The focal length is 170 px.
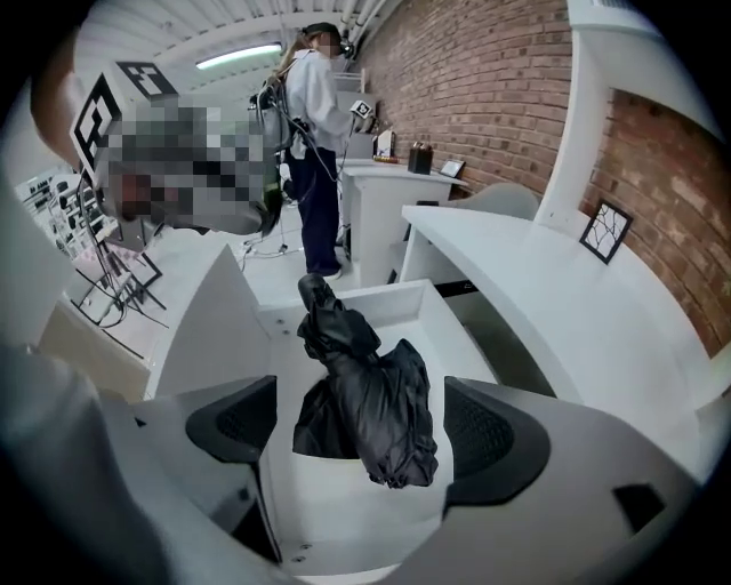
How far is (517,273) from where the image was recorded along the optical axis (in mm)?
128

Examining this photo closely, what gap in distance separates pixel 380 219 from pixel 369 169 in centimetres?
25.0

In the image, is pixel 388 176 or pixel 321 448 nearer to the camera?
pixel 321 448

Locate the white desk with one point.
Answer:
(537, 286)

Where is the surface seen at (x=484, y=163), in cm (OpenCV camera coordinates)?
(58.5, -61.7, 60.3)

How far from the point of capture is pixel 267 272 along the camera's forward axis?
4.136ft

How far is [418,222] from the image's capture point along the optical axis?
0.664 ft

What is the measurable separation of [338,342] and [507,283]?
0.165 meters

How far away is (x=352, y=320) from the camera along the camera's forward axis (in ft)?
0.591

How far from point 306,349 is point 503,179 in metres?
0.951

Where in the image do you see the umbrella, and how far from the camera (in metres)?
(371, 393), 0.162 metres

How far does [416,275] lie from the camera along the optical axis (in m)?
0.305

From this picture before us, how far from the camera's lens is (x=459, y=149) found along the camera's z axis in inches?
27.75

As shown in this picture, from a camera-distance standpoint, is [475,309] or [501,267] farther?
[475,309]

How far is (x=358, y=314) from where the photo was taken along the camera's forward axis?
0.612 feet

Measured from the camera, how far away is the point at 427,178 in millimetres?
669

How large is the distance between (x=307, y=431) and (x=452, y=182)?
3.296 feet

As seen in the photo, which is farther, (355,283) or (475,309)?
(355,283)

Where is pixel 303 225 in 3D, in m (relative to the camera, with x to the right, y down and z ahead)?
(-0.348, -0.403, 0.958)
